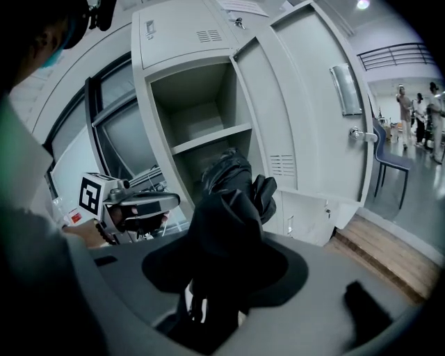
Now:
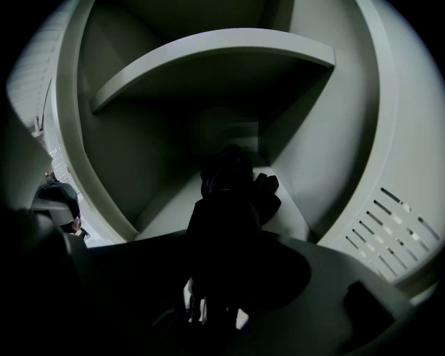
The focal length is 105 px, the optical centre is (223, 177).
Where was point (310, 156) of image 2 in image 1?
[255, 157]
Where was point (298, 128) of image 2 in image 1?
[249, 149]
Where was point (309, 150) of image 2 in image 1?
[254, 155]
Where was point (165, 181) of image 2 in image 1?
[192, 194]
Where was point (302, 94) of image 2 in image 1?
[246, 136]
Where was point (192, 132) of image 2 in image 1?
[192, 165]
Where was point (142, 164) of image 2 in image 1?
[184, 183]
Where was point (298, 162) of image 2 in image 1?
[253, 161]
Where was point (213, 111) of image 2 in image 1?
[202, 150]
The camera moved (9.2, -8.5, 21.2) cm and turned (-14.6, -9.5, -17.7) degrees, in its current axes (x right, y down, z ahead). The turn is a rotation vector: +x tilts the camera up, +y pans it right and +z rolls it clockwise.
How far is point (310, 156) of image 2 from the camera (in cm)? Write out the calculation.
Match in image 1: (255, 157)
Lens distortion: too large to triangulate
Estimated depth ≈ 11.6 cm
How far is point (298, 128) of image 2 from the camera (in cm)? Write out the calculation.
Match in image 1: (249, 149)
Lens distortion: too large to triangulate
Estimated depth ≈ 13.5 cm
